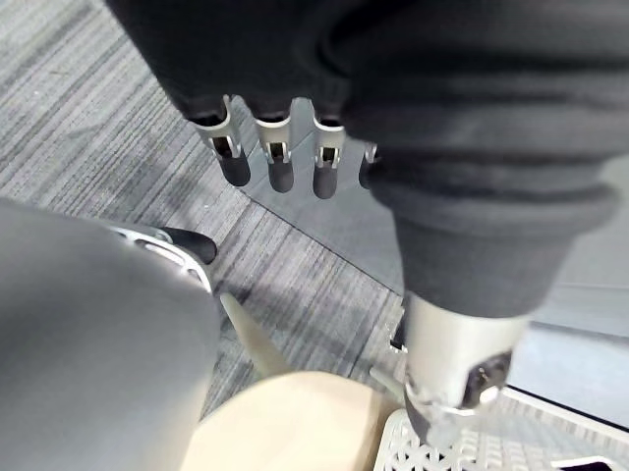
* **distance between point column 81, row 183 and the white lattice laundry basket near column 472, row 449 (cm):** 61.2
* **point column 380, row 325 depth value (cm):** 70.2
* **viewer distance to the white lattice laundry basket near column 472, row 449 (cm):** 20.5
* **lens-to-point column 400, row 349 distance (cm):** 72.2
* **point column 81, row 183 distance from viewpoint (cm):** 48.1
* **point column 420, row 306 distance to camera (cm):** 8.4
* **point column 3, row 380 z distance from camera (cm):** 9.3
